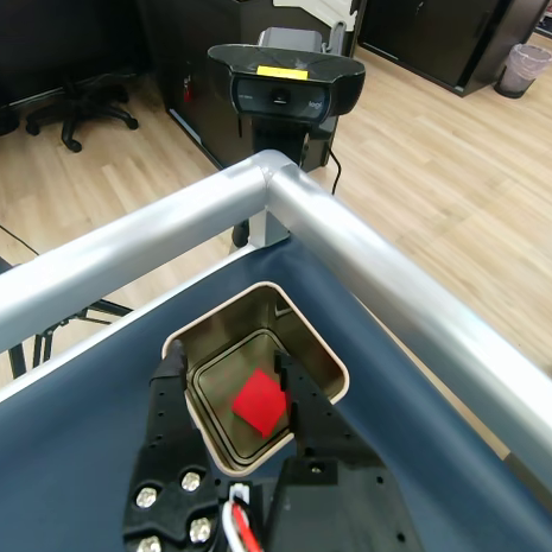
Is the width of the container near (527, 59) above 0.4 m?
no

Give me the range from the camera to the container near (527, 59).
about 1.61 m

